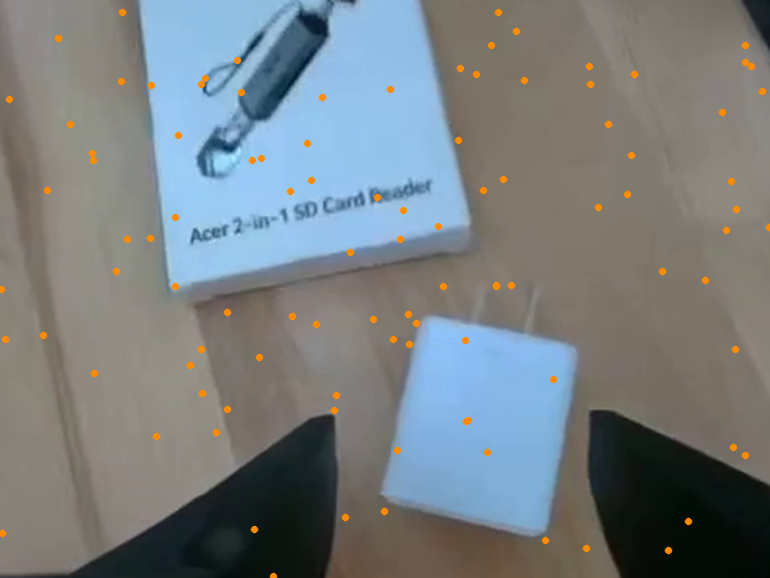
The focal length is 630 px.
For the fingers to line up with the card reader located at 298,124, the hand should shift 4cm left.
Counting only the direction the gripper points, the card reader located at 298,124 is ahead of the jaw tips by 8cm.
